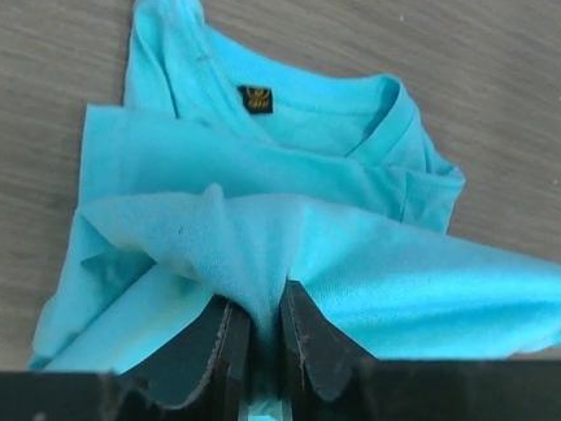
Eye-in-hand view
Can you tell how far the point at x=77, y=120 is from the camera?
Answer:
about 0.243 metres
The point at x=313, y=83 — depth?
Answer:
about 0.295 metres
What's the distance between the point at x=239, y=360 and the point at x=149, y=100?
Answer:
about 0.185 metres
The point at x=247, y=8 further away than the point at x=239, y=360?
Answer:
yes
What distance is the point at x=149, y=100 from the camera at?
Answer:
about 0.244 metres
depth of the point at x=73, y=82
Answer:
about 0.243 metres
